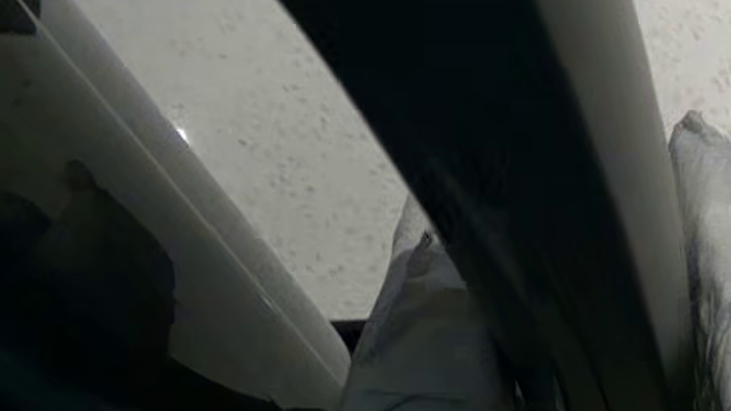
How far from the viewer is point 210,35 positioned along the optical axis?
0.41 metres

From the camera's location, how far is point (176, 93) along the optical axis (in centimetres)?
39.7

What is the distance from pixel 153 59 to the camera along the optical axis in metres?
0.41

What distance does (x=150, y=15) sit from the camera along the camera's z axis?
1.414ft

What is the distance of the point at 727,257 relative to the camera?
86 millimetres

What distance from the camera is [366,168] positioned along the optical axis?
34.1 cm

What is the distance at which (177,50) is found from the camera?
41.2 cm

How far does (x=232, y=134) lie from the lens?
37.2 cm

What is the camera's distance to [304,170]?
1.146ft
